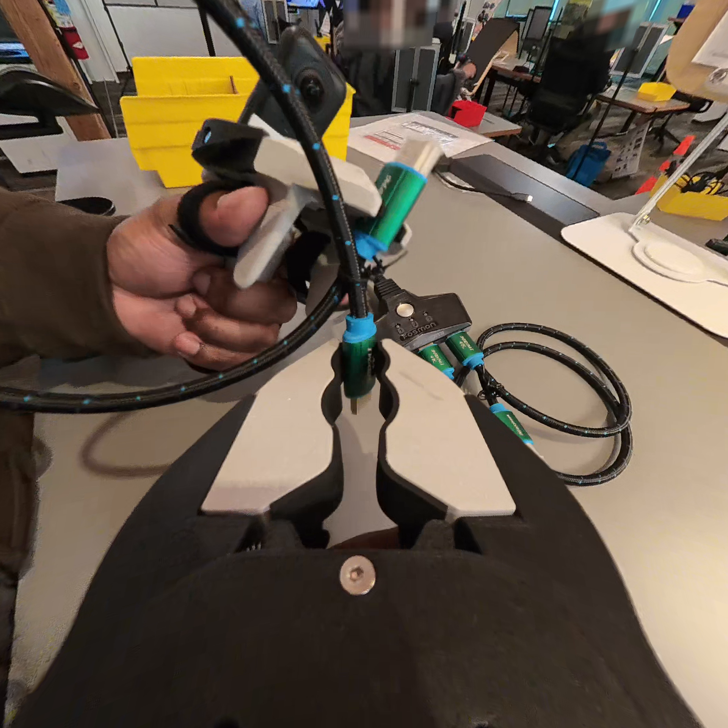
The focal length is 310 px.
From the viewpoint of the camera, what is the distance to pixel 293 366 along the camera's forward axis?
10.8 centimetres

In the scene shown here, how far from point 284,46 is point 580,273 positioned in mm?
367

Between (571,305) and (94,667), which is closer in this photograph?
(94,667)

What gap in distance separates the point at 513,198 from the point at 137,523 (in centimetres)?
58.2

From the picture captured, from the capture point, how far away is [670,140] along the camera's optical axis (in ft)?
14.647

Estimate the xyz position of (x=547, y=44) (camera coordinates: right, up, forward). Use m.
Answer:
(1.995, 3.473, 3.317)

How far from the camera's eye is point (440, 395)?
0.095 m

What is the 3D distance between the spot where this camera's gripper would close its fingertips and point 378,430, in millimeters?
99

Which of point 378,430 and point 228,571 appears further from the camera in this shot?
point 378,430

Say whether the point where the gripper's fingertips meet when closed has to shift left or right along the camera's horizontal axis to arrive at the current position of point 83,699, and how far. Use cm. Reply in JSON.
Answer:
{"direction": "left", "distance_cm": 3.4}

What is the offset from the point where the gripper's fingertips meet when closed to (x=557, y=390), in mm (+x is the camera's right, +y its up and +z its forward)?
(165, -31, 113)

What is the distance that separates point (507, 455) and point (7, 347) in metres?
0.272

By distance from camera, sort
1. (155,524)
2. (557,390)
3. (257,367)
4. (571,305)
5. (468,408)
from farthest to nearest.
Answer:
(571,305)
(557,390)
(257,367)
(468,408)
(155,524)

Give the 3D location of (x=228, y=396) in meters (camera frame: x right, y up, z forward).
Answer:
(-0.105, -0.025, 0.237)

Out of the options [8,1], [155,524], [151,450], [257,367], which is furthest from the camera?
[8,1]

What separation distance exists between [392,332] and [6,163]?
412.0 centimetres

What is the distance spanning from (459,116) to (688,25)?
2284mm

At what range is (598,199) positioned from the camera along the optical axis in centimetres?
49.6

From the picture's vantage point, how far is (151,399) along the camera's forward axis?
10.8cm

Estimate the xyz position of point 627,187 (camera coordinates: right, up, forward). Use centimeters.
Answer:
(296.9, 198.7, 343.9)

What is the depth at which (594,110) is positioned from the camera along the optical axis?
3.337m

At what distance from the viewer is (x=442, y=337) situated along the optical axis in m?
0.252

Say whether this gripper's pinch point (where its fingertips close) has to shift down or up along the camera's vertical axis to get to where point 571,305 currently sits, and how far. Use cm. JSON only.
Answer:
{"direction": "up", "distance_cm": 5.5}

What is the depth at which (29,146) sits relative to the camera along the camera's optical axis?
2.461m

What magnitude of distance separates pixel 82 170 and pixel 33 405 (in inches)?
21.61

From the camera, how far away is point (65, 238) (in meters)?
0.164

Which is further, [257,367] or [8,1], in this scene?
[8,1]
